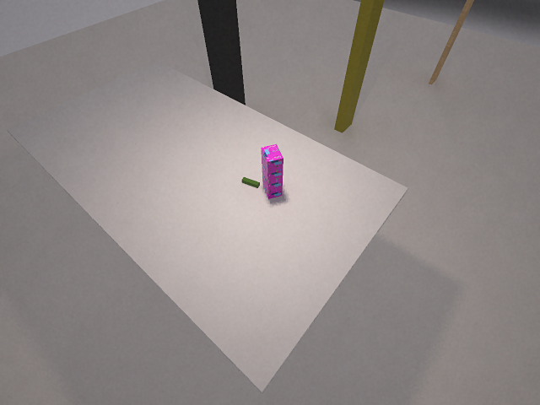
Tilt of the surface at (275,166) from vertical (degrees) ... 0°
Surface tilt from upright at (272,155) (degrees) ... 89°
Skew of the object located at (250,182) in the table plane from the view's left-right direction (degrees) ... 25°
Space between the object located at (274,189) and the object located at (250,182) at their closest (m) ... 0.01m
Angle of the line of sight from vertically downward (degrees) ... 37°
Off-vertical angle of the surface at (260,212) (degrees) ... 90°
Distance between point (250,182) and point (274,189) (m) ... 0.11m
